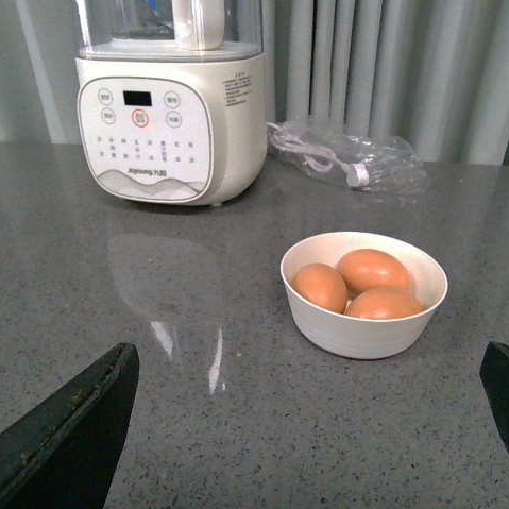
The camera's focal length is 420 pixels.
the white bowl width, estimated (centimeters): 10.6
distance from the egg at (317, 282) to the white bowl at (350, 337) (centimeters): 4.8
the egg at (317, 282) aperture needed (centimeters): 4.1
